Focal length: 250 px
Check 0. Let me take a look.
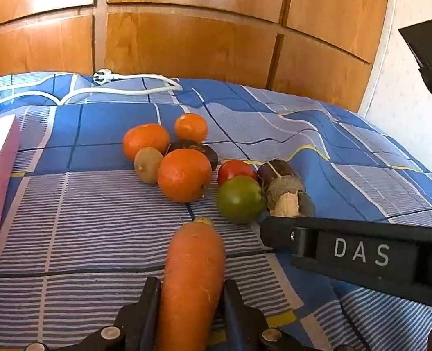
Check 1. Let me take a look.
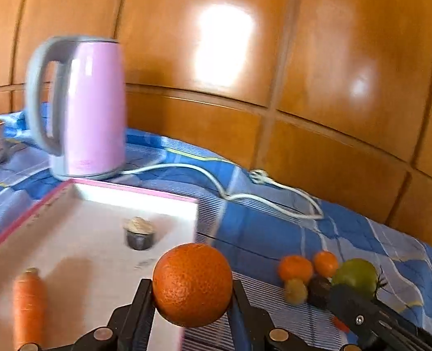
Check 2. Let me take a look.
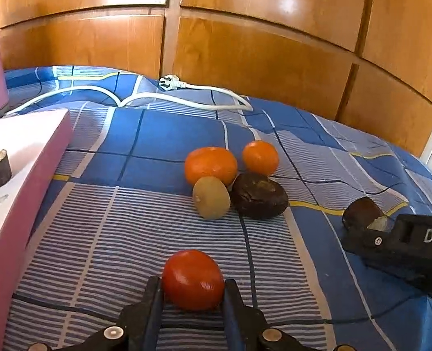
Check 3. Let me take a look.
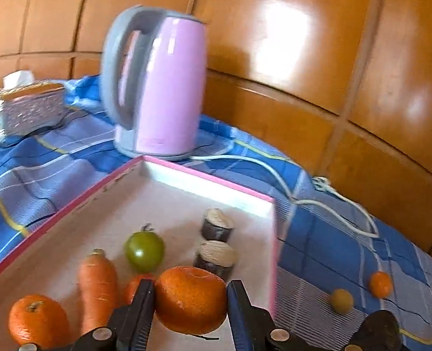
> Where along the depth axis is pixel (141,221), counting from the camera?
25.4 cm
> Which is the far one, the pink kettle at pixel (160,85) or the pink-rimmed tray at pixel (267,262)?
the pink kettle
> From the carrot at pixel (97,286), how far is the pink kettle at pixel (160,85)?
29.6 cm
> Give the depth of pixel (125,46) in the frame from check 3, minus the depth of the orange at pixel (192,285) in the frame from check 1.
19.4 cm
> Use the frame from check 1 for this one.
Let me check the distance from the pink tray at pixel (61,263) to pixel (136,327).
18.8 cm
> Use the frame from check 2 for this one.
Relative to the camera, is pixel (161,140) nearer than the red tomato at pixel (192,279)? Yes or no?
no
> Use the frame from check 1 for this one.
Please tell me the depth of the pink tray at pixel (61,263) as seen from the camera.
20.6 cm
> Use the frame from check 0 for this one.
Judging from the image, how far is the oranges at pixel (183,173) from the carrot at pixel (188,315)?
9.9 cm
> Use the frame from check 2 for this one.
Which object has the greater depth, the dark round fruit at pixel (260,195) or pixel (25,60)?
pixel (25,60)
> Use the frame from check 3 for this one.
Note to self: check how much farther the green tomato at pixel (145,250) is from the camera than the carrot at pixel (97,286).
4.7 cm
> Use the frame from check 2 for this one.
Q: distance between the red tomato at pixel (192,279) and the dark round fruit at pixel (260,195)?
9.1 cm
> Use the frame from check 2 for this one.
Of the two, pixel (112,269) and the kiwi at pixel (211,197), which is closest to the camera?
pixel (112,269)
